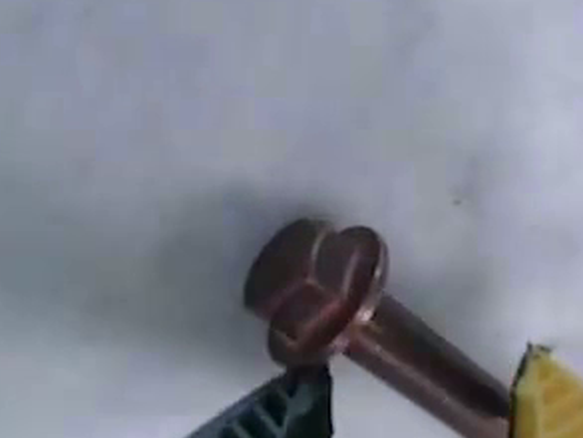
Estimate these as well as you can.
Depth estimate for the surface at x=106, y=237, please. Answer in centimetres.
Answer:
around 13 cm
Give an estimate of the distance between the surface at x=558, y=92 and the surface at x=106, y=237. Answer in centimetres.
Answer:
around 7 cm
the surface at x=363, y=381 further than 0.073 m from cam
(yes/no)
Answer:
yes
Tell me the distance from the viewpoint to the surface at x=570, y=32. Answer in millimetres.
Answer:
around 138 mm
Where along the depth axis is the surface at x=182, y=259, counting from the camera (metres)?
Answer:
around 0.13 m
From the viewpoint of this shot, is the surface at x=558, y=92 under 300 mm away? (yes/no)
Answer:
yes
